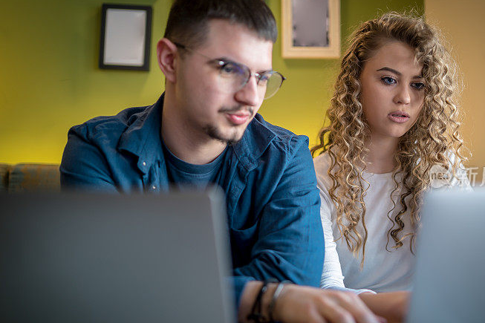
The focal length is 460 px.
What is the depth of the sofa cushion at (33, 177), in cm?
222.5
